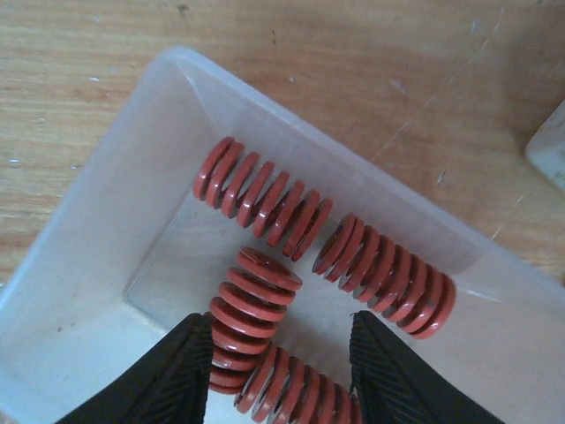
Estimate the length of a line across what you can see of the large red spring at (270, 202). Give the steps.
True size ~ 5.1 cm
Opposite edges: (205, 161), (317, 233)
Size in the image = sqrt((317 - 205)**2 + (233 - 161)**2) = 133 px
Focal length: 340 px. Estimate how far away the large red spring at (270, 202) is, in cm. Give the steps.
Distance = focal length * true size / size in the image = 340 * 5.1 / 133 = 13.0 cm
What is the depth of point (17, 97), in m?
0.164
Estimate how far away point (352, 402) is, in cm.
14.1
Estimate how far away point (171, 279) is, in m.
0.160
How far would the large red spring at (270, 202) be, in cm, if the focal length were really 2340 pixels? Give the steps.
Distance = focal length * true size / size in the image = 2340 * 5.1 / 133 = 89.7 cm
